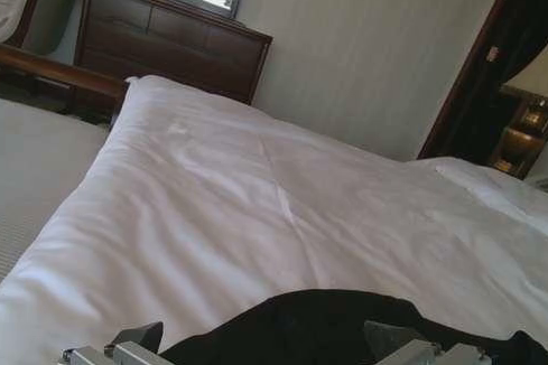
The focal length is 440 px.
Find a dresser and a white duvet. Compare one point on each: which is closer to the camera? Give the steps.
Dresser: at (138, 33), depth ≈ 268.3 cm
White duvet: at (212, 207), depth ≈ 61.9 cm
Comparison: 61.9 < 268.3
Closer to the camera: white duvet
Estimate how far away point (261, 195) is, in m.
0.709
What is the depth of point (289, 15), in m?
3.176
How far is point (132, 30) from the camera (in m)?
2.675
